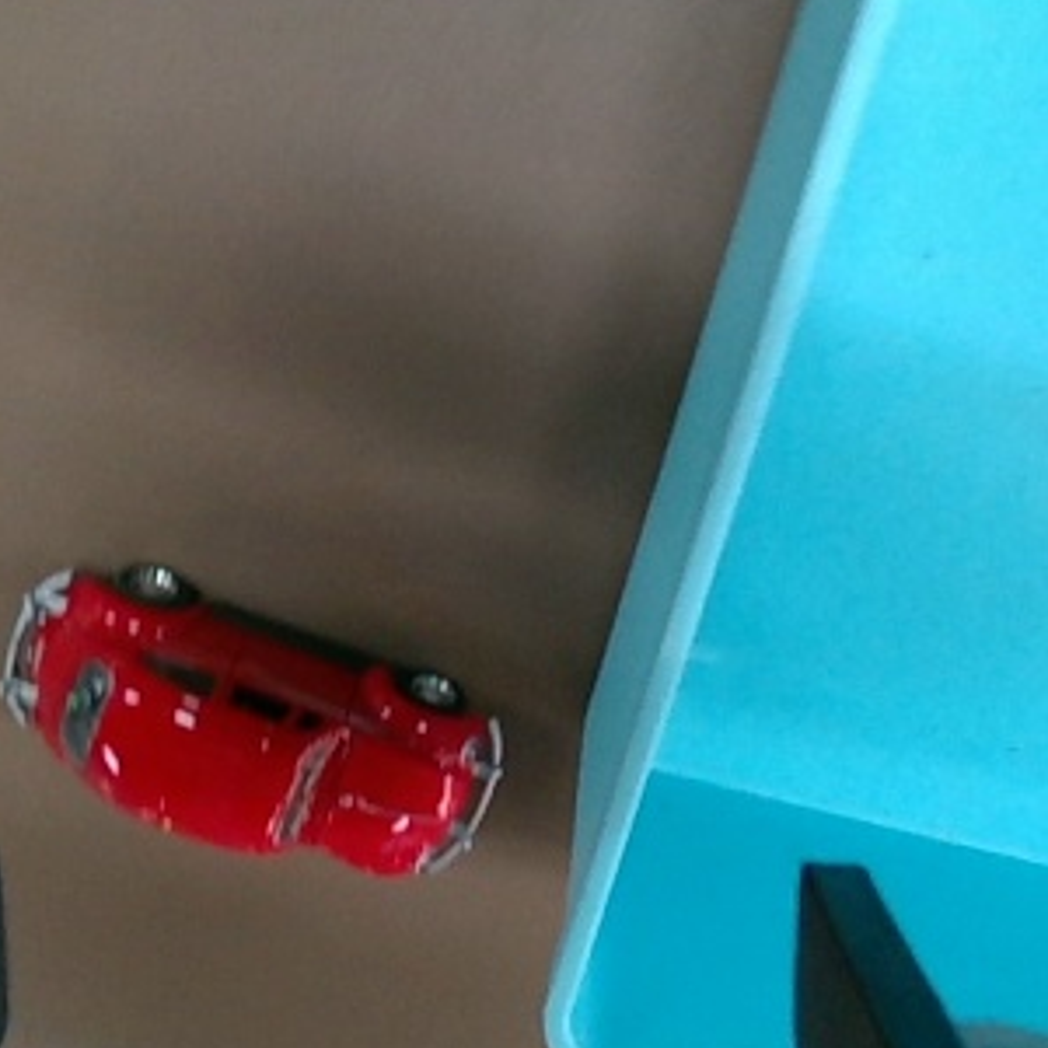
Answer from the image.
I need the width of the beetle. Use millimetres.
The beetle: about 50 mm.

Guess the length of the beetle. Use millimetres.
It's 116 mm long.

